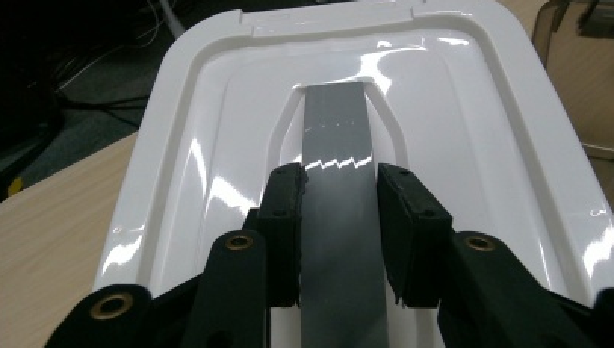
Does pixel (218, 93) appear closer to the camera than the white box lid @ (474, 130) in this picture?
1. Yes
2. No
2. No

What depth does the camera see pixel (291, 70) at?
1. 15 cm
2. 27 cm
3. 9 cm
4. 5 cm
1. 15 cm

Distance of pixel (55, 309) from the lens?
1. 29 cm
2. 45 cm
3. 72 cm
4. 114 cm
1. 29 cm

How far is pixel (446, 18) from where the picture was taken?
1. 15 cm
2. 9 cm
1. 15 cm

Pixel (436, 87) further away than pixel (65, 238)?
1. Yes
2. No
2. No

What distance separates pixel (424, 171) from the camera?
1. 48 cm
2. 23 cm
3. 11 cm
3. 11 cm

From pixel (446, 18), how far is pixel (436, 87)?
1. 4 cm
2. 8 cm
1. 4 cm

